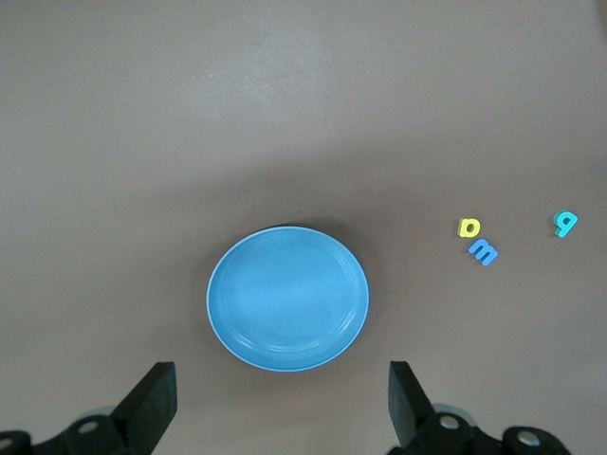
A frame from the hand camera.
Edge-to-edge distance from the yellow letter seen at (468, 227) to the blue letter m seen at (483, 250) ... 0.3 inches
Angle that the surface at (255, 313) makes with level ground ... 2°
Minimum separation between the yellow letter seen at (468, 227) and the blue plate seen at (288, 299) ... 5.1 inches
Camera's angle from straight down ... 16°
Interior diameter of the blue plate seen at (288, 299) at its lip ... 7.3 inches
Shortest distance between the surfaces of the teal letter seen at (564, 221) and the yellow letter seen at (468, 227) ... 3.8 inches
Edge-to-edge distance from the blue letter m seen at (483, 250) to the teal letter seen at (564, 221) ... 3.1 inches
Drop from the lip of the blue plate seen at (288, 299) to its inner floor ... 0.7 inches
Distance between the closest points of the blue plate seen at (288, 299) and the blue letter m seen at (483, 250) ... 5.4 inches
